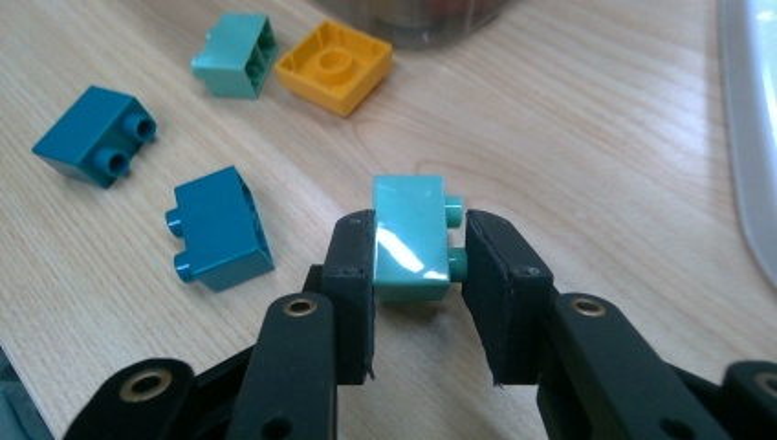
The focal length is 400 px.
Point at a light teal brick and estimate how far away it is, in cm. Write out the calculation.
Location: (409, 241)
Edge pixels: (418, 175), (418, 299)
Span in pixels = 299 - 175 = 124 px
Real span ≈ 3.1 cm
Distance from the camera = focal length × real span / span in pixels = 400 × 3.1 / 124 = 10.0 cm
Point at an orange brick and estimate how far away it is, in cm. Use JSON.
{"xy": [334, 65], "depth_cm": 15.2}
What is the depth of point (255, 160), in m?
0.142
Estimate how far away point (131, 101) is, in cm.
13.8
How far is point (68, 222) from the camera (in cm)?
13.4
